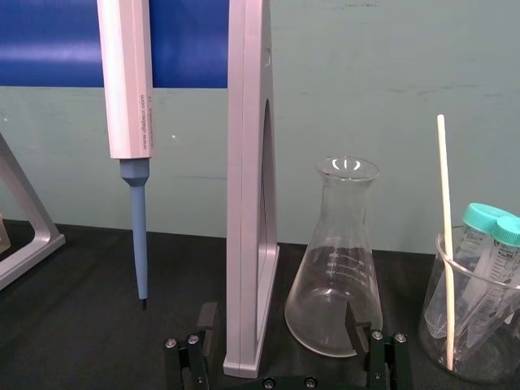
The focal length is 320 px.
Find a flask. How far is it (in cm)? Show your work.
Location: (338, 268)
Edge pixels: (329, 158), (334, 357)
Size in pixels = √((334 - 329)² + (357 - 158)²) = 199 px
Actual size ≈ 15.5 cm
Depth = focal length × actual size / size in pixels = 320 × 15.5 / 199 = 24.9 cm
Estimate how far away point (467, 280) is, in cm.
20.7
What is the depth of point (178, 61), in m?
0.21
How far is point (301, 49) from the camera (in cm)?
53.8
